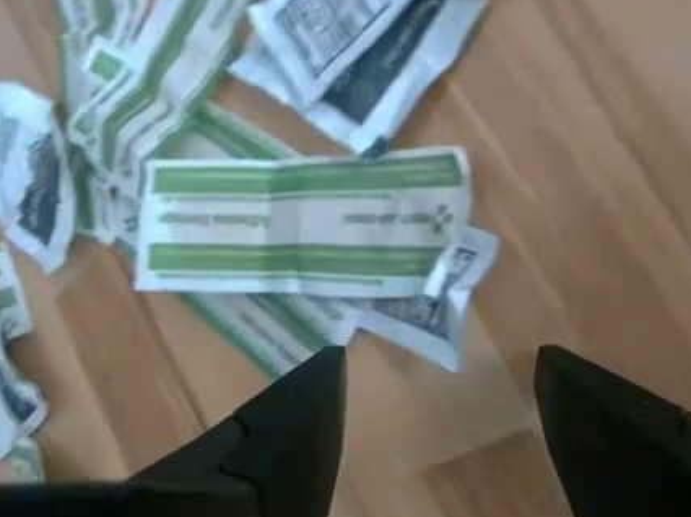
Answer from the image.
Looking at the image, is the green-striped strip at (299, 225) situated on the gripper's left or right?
left
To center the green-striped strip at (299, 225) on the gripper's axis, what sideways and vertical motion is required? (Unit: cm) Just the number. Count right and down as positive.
[-3.5, -2.1]
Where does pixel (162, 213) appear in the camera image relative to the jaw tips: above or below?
above
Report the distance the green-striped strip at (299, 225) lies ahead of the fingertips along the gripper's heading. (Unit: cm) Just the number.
3.0
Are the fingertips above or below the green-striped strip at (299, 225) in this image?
below
